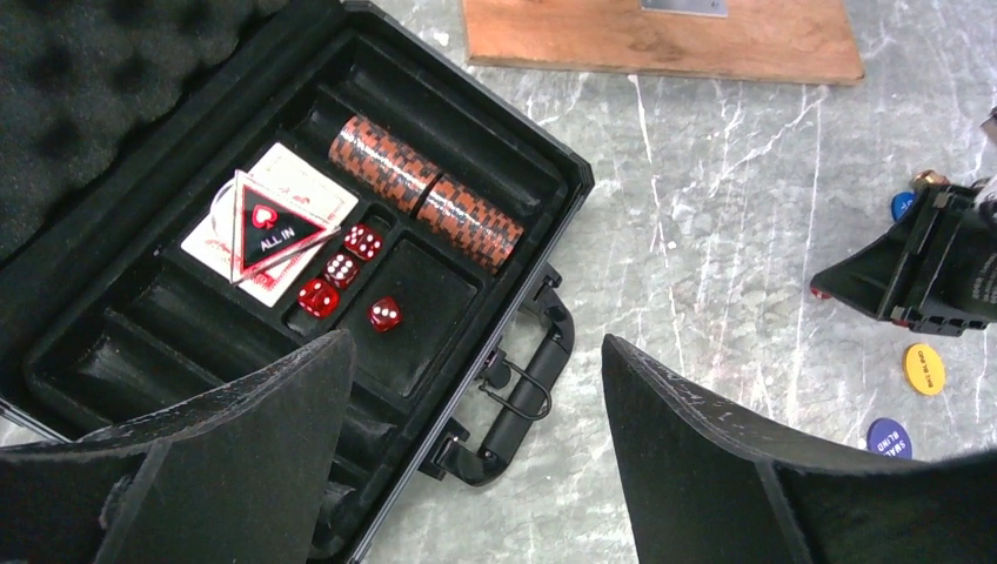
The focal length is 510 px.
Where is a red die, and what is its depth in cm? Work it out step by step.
Location: (316, 296)
Edges: (305, 284), (332, 312)
Apparent span = sqrt((332 - 305)^2 + (312 - 284)^2) = 39 px
Actual span: about 2.4 cm
Depth = focal length * actual span / apparent span = 510 * 2.4 / 39 = 31.4 cm
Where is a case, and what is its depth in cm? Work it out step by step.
Location: (133, 331)
Edges: (119, 158), (515, 449)
Apparent span = sqrt((515 - 119)^2 + (449 - 158)^2) = 491 px
Actual span: about 29.3 cm
Depth = focal length * actual span / apparent span = 510 * 29.3 / 491 = 30.4 cm
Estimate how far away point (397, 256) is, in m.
0.358
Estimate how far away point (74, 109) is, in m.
0.258
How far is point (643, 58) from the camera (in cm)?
45.8
